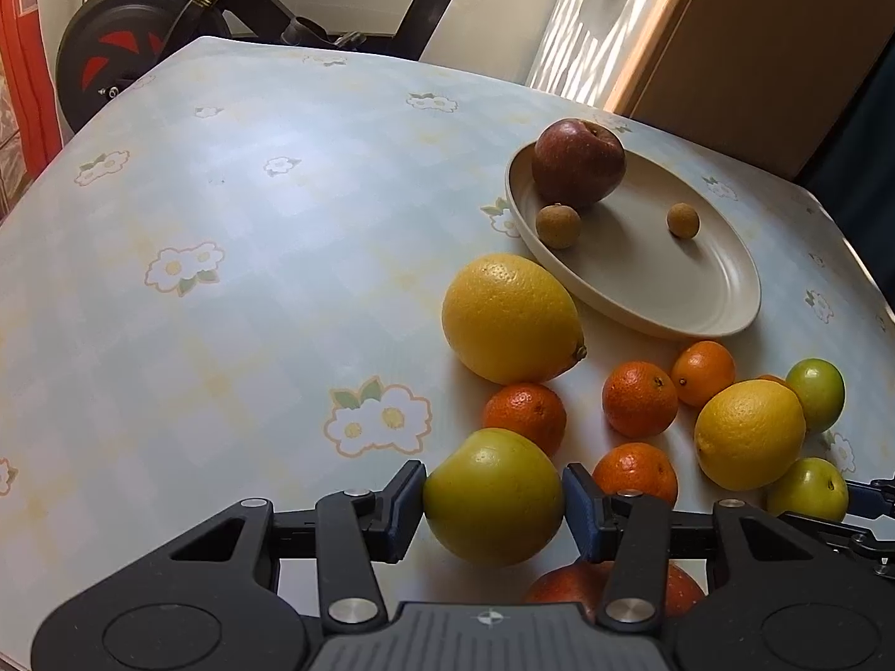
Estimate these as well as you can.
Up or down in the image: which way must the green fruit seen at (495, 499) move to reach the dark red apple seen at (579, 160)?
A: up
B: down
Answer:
A: up
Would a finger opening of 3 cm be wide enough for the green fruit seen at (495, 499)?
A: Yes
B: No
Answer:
B: No
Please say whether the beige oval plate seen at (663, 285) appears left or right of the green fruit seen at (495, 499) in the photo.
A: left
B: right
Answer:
B: right
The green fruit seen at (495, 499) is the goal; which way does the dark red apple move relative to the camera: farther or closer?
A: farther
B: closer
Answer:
B: closer
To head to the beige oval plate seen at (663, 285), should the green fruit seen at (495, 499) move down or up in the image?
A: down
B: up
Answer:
B: up
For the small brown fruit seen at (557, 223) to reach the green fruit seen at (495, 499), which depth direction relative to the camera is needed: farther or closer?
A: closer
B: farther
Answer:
A: closer
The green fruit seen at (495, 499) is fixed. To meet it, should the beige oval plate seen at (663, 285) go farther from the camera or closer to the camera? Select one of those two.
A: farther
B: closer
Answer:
B: closer
